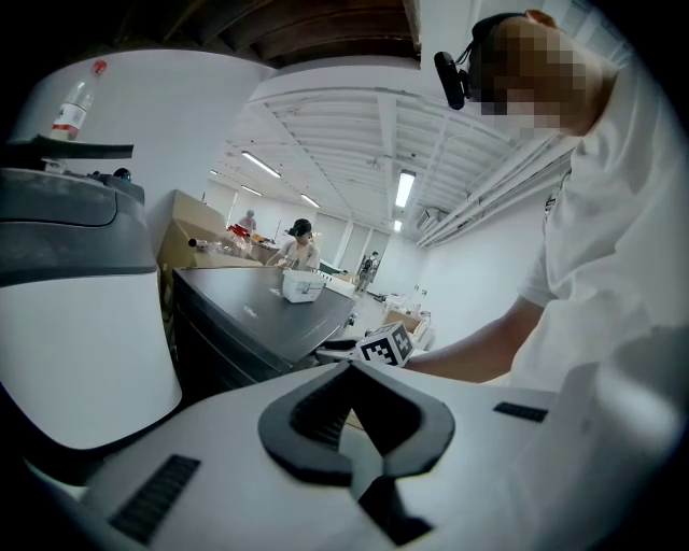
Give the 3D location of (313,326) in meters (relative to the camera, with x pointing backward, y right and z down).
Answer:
(-0.434, -0.091, 0.138)

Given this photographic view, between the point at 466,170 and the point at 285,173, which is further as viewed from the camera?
the point at 285,173

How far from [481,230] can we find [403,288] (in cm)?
265.8

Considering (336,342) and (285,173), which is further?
(285,173)

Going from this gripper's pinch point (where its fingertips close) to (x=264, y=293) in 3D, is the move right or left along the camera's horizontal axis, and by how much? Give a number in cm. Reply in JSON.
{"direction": "left", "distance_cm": 28.5}

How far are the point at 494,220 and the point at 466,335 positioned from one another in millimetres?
1594

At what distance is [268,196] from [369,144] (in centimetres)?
383.4

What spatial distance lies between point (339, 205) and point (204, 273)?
4.488 m

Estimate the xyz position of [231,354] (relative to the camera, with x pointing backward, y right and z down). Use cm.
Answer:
(-30.9, -26.5, 18.0)

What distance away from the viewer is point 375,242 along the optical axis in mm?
4520

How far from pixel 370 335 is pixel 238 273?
56.2 centimetres

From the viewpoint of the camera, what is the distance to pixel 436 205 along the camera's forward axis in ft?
9.342

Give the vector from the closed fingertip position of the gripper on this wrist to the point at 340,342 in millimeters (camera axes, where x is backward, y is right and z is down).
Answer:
(-260, -22, 104)

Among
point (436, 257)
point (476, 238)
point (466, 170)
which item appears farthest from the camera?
point (436, 257)

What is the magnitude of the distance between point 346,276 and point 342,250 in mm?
760

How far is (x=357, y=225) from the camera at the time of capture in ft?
14.986

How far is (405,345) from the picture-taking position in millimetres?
273

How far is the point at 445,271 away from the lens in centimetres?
314.9

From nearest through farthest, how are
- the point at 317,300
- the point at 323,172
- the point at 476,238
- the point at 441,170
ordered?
the point at 317,300 → the point at 441,170 → the point at 476,238 → the point at 323,172

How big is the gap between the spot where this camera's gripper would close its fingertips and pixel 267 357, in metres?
0.257

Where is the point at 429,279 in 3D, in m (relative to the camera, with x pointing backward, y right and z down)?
(-3.988, 2.153, 0.062)

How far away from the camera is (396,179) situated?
96.20 inches

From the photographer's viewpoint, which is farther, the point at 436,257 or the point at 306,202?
the point at 306,202

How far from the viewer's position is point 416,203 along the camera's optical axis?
3023mm

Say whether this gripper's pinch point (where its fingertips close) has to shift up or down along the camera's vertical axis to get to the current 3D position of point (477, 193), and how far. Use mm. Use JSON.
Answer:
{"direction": "up", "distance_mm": 1002}

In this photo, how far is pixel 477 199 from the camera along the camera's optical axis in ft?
5.344

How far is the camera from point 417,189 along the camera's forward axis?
2.533 meters
